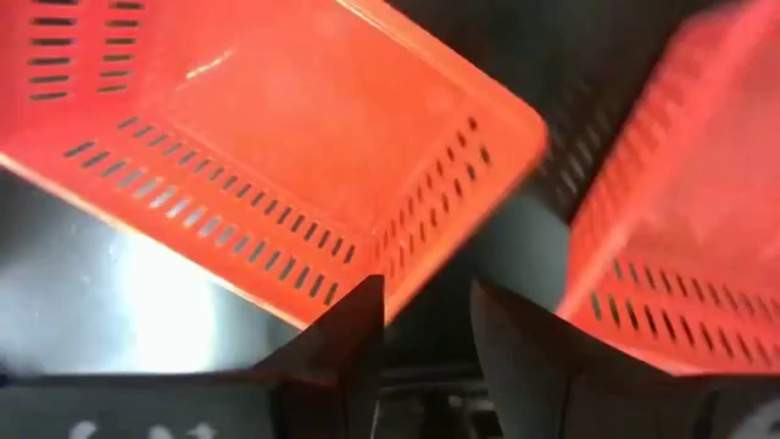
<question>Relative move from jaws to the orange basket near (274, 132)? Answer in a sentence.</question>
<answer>Along the gripper's own axes, the orange basket near (274, 132) is offset from the fingertips by 76 millimetres left, 28 millimetres up and 127 millimetres forward.</answer>
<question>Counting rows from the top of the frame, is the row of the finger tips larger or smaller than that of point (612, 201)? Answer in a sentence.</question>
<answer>The row number is larger for the finger tips.</answer>
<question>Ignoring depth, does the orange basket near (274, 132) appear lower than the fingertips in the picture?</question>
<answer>No.</answer>
